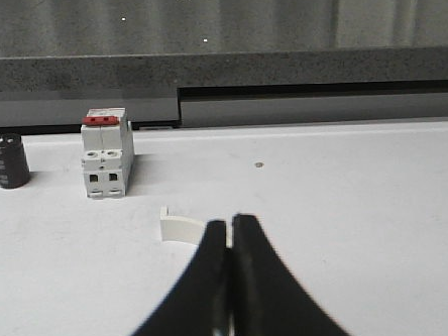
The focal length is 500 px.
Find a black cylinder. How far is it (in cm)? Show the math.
Pixel: (11, 170)
Edge pixels: (2, 134), (15, 187)
Apparent size = √((15 − 2)² + (187 − 134)²) = 55 px
Physical size ≈ 5.3 cm
Distance = focal length × physical size ÷ apparent size = 500 × 5.3 ÷ 55 = 48.2 cm
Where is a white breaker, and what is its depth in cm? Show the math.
Pixel: (107, 136)
Edge pixels: (106, 109), (109, 196)
Apparent size = √((109 − 106)² + (196 − 109)²) = 87 px
Physical size ≈ 8.2 cm
Distance = focal length × physical size ÷ apparent size = 500 × 8.2 ÷ 87 = 47.1 cm
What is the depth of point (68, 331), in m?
0.331
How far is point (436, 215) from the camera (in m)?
0.437
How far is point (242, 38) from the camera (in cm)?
58.8
